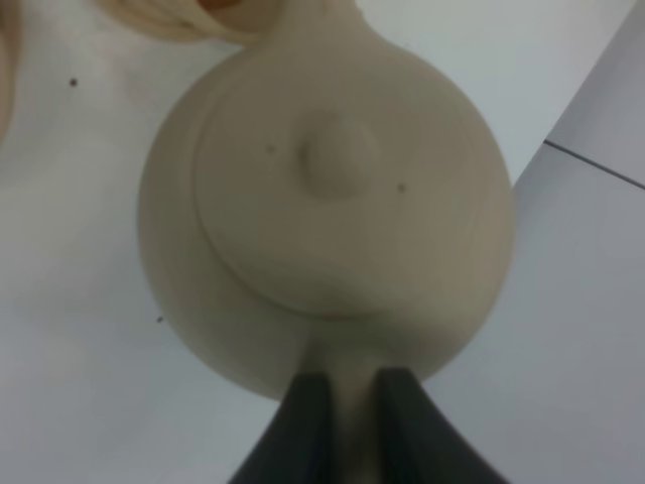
(1) So how far away from us is the point at x=611, y=125 in this picture, in centimetres? A rough figure will do.
Solution: 45
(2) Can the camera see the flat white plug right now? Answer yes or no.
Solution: No.
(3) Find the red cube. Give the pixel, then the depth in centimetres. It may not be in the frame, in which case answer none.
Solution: none
(4) Point to the round tan clay teapot, then give the depth in centimetres. It may not be in the frame, in which case answer none.
Solution: x=323, y=191, 16 cm
